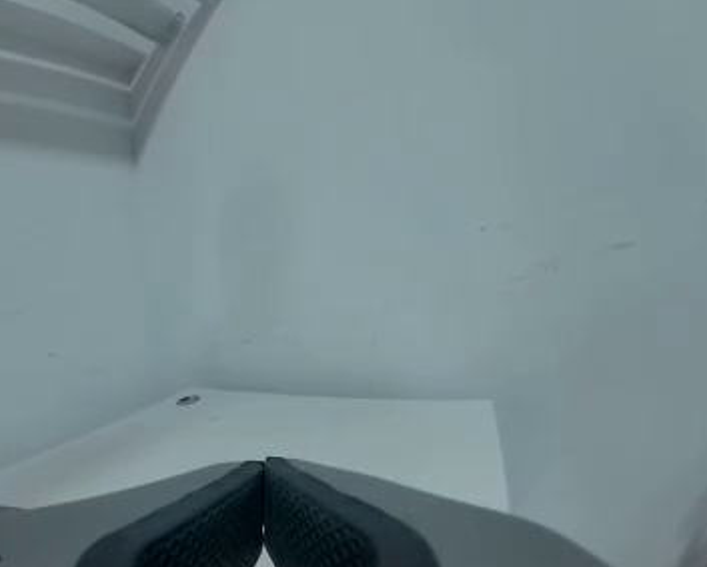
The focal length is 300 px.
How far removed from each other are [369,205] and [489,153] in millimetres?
261

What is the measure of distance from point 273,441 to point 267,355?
31.1cm

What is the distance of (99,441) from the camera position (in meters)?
0.437

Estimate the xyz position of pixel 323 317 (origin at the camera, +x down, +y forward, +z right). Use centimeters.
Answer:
(7.9, 70.3, -6.8)

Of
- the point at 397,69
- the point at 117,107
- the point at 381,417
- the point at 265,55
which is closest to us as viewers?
the point at 381,417

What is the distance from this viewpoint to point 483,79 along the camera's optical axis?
0.566m

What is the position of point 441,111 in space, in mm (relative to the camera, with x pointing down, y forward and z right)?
(-348, 596, 191)

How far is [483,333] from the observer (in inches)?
23.83

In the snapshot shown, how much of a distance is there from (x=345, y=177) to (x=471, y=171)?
259 mm

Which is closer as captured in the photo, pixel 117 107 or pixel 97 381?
pixel 97 381

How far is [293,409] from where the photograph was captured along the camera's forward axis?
0.598 m

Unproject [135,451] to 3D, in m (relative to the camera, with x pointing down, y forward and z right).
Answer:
(0.318, 0.416, -0.393)

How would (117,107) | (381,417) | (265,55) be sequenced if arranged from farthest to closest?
(117,107) > (265,55) > (381,417)

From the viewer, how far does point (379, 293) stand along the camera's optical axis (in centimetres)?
66.2

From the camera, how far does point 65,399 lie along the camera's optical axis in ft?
1.778

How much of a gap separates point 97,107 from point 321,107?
0.832 meters

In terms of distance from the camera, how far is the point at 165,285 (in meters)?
0.856

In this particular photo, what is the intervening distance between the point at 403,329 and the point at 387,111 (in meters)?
0.464

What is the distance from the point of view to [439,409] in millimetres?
536

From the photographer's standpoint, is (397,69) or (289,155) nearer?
(397,69)

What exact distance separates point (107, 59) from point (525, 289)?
57.89 inches

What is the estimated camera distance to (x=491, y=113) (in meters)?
0.569

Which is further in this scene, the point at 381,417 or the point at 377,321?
the point at 377,321
